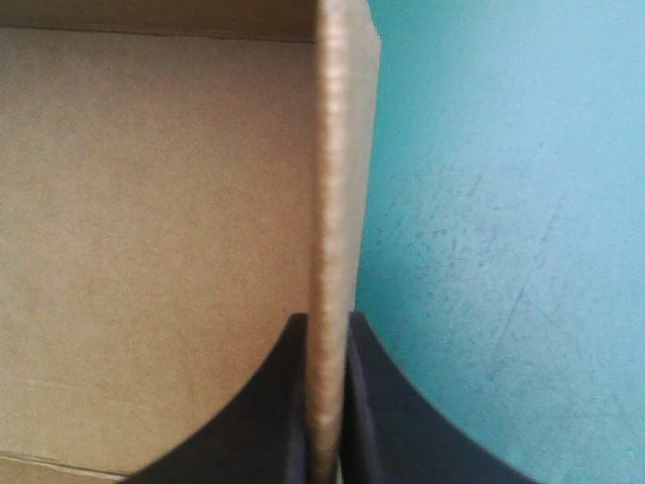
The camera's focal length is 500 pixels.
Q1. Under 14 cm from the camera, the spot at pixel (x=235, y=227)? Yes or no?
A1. no

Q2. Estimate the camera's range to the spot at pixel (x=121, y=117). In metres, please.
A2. Its depth is about 0.169 m.

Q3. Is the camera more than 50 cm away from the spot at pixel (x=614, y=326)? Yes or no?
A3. no

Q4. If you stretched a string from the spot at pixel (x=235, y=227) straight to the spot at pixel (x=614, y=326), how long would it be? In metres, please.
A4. It comes to 0.202 m.

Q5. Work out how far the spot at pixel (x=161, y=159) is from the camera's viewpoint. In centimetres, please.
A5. It's roughly 17.1 cm from the lens.

